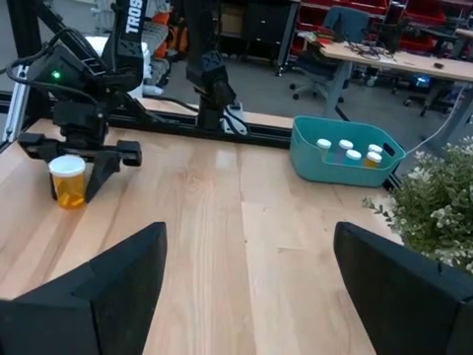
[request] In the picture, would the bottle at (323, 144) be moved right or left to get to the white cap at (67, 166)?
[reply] Left.
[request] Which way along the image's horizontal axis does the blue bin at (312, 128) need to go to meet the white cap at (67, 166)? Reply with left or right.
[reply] Left.
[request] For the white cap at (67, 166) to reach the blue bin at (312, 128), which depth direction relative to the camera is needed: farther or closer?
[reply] Farther.
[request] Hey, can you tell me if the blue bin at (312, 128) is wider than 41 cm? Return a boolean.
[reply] False
